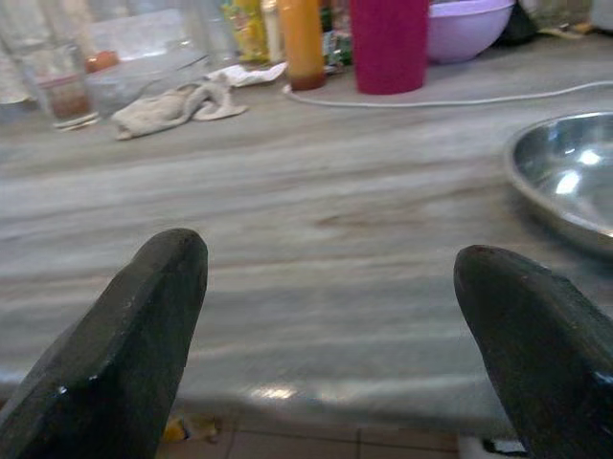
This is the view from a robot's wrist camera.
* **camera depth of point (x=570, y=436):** 6 centimeters
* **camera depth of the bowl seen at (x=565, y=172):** 23 centimeters
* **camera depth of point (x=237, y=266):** 22 centimeters
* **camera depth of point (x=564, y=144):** 24 centimeters
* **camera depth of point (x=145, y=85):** 51 centimeters
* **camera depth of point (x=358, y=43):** 44 centimeters
